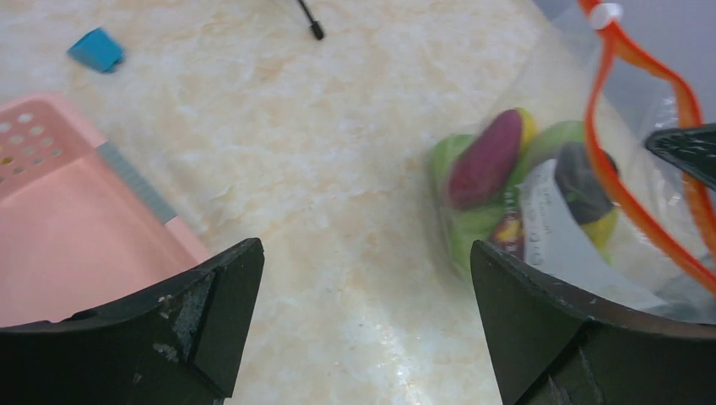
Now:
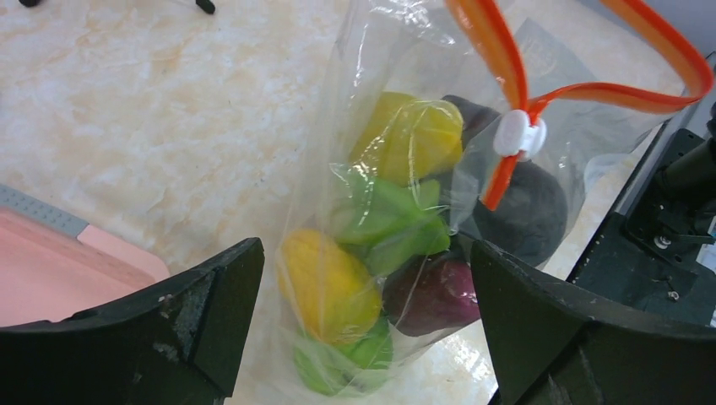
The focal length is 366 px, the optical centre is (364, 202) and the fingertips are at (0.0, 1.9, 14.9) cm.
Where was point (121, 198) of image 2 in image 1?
[193, 181]
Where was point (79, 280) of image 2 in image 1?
[149, 248]
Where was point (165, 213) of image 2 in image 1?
[223, 207]
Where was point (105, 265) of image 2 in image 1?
[167, 239]
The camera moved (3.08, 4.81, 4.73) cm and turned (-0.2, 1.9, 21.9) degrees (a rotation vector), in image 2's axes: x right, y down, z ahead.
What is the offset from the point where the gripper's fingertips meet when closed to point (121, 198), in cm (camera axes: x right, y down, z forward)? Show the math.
In image 1: (193, 181)
Lens distortion: small
Corrected for the turn = (193, 181) rotated by (0.2, -1.9, -21.9) degrees = (183, 248)
Disparity in x = 183 - 121 = 62 px
Pixels from centre = 183 - 364 = -181 px
Depth = (focal length * move right - pixels from centre * move ahead) / disparity = (366 * 3.08 - (-181) * 4.73) / 62 = (1127.28 - (-856.13)) / 62 = 1983.41 / 62 = 32.0 cm
Right of the camera ≈ -21.5 cm
Down from the camera ≈ -0.3 cm
Offset = (right, down, depth) - fingertips = (-21.5, -0.3, 32.0) - (0.0, 1.9, 14.9) = (-21.5, -2.2, 17.1) cm
Between the fingers? no
